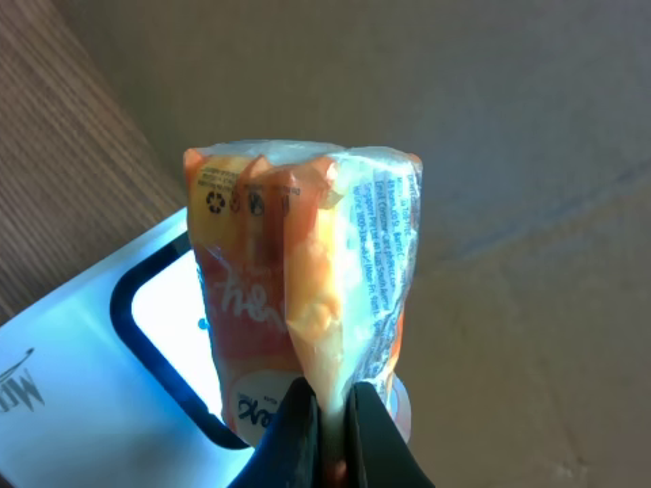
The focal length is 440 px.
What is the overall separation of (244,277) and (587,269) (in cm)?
18.2

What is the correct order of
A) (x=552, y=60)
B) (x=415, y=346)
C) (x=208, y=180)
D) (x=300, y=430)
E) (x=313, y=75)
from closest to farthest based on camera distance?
(x=300, y=430) → (x=208, y=180) → (x=552, y=60) → (x=313, y=75) → (x=415, y=346)

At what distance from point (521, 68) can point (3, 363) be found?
0.724 ft

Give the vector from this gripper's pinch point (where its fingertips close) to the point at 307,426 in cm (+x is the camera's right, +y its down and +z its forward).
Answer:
(-0.7, -0.4, -2.1)

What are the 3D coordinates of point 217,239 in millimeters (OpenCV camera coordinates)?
(-23, -1, 94)

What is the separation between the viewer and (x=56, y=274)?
194mm

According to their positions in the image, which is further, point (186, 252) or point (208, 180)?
point (186, 252)

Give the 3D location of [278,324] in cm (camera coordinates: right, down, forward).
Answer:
(-0.9, 1.7, 9.2)

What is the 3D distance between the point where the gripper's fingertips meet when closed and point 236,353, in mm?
26

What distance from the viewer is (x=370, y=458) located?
0.061m

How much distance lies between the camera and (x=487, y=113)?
20.1cm

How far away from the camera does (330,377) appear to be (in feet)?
0.274

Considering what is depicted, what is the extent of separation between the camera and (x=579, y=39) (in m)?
0.178

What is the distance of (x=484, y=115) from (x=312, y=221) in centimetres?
15.5

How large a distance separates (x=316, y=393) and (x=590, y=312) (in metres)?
0.184

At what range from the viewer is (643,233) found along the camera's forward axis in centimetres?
19.1

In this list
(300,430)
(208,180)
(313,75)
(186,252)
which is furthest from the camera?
(313,75)

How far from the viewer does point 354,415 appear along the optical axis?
0.076 m

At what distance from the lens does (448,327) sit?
0.247 metres

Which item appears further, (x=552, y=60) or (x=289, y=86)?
(x=289, y=86)

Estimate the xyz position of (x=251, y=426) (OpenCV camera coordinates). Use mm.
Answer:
(-17, 42, 101)

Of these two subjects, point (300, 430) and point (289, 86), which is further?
point (289, 86)

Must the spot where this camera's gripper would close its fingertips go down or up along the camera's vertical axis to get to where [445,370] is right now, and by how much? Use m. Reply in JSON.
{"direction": "down", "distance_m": 0.040}

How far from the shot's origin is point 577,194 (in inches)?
7.75

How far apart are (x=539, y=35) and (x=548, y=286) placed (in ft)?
0.386

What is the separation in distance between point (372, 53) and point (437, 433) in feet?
0.742

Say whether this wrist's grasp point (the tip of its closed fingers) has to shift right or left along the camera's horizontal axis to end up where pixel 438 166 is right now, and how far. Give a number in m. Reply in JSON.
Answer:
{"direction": "right", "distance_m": 0.053}
